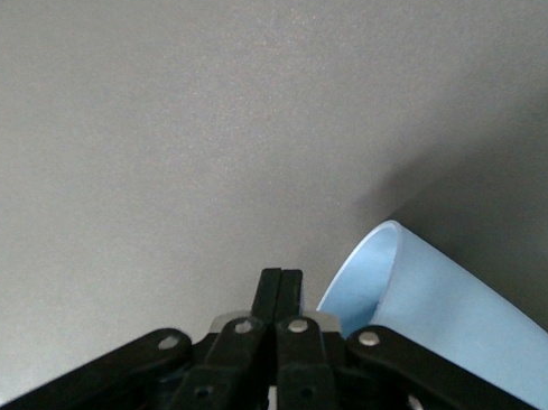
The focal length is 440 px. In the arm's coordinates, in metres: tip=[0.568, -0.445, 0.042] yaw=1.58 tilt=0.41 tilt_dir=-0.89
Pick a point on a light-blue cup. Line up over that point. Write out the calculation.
Light-blue cup: pixel (395, 283)
Going straight down, the gripper lands at: (323, 242)
Gap right in the picture ≈ 0.042 m
Gap up in the picture ≈ 0.026 m (measured in the arm's xy plane; from this camera angle, the point appears below the landing spot)
Picture right, in the arm's axes = (cos(yaw), sin(yaw)) = (cos(1.58), sin(1.58)) = (-0.009, 1.000)
Picture up, in the arm's axes = (-sin(yaw), cos(yaw)) = (-1.000, -0.009)
Move = gap right × picture right + gap up × picture up = 0.042 × (-0.009, 1.000) + 0.026 × (-1.000, -0.009) = (-0.026, 0.042) m
Target = tip + move = (0.568, -0.445) + (-0.026, 0.042) = (0.542, -0.403) m
Length of the move = √((-0.026)² + 0.042²) = 0.049 m
Lined up before moving (within 0.02 m)? 0.049 ≥ 0.02, so no
